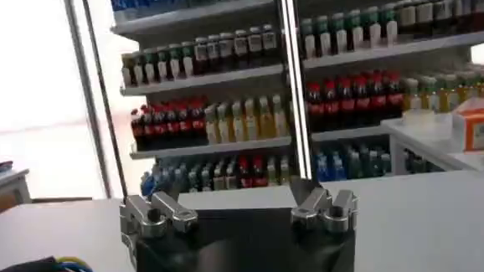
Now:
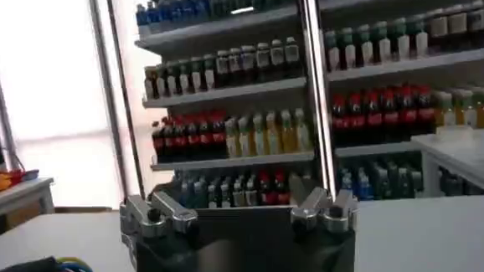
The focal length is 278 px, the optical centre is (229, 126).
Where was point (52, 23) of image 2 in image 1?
[19, 6]
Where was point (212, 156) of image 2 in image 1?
[192, 143]
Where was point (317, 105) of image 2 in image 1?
[294, 92]
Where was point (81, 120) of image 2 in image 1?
[56, 109]
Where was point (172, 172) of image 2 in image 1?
[152, 160]
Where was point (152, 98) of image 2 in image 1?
[130, 86]
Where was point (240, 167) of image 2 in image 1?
[220, 154]
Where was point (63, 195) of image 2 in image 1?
[40, 186]
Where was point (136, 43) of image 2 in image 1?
[111, 29]
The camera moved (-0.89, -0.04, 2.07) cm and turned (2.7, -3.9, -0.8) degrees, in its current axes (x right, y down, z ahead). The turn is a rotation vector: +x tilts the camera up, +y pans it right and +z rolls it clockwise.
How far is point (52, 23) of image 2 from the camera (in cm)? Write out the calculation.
Same point in image 1: (19, 6)
Lens distortion: small
Without the rotation = (19, 6) rotated by (-2.7, 3.9, 0.8) degrees = (52, 24)
Parallax in y = 24 - 23 = 1 px, too small to triangulate
Depth by eye ≈ 237.1 cm
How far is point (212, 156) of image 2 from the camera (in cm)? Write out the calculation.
Same point in image 1: (192, 143)
Lens distortion: small
Without the rotation = (192, 143) rotated by (-2.7, 3.9, 0.8) degrees = (211, 156)
Parallax in x = 211 - 212 = -1 px, too small to triangulate
Depth by eye ≈ 147.9 cm
